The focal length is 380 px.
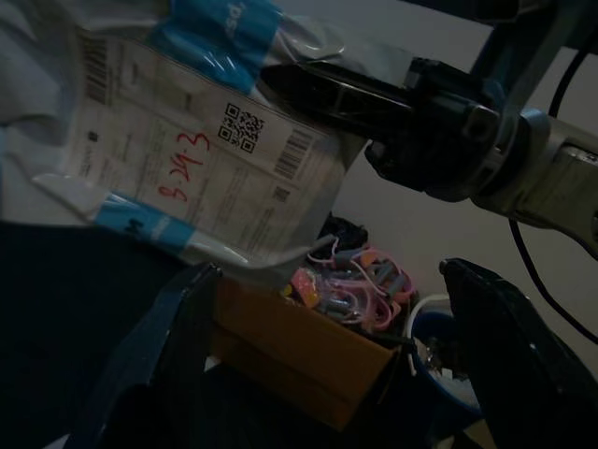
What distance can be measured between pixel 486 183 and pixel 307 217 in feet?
0.314

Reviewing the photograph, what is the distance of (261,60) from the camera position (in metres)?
0.178

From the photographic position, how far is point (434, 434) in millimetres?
946

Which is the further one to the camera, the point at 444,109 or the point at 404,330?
the point at 404,330

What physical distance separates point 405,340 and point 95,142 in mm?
868

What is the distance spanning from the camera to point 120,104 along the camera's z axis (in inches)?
7.80

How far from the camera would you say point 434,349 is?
1.026 m

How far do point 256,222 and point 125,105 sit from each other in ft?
0.303

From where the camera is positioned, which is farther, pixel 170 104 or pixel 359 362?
pixel 359 362

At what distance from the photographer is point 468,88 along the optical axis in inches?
6.91

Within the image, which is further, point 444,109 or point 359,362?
point 359,362

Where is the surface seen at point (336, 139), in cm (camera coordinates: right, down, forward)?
(1.7, -4.1, 19.8)

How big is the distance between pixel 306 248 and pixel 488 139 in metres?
0.114

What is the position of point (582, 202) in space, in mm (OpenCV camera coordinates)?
(145, -9, 198)

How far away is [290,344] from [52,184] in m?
0.800

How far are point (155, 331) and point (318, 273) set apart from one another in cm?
89.9

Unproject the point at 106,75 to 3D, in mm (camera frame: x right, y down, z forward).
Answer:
(-99, -72, 191)

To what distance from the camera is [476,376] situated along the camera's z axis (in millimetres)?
89

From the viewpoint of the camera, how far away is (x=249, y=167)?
20.6 cm

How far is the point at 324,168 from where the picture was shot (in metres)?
0.208

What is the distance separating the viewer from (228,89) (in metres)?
0.183
